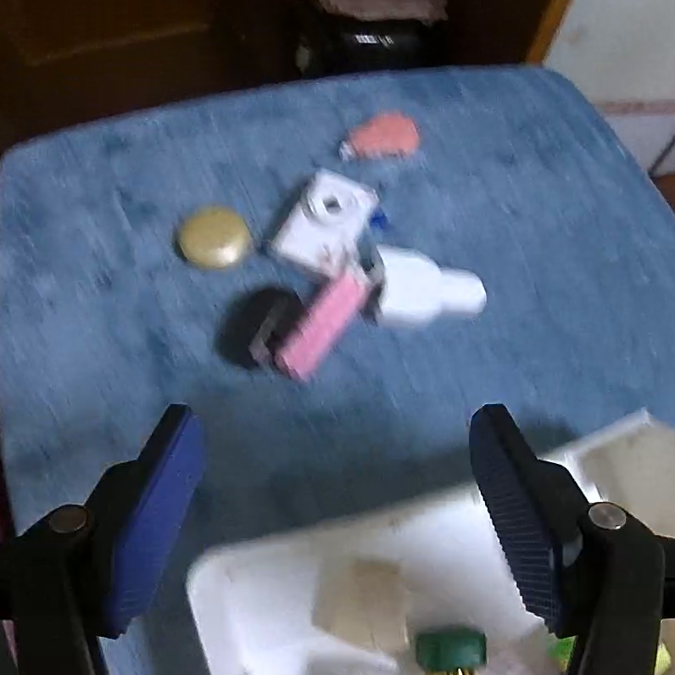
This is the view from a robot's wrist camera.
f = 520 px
A vertical partition drawn in the image halfway between the round gold disc seen at (214, 238) and the flat pink rectangular bar seen at (325, 327) splits the picture in two. Which part holds the round gold disc seen at (214, 238): left or right?

Left

Which direction would be a mistaken instruction for sliding from the flat pink rectangular bar seen at (325, 327) over to the round gold disc seen at (214, 238) in this image, left or right?

Right

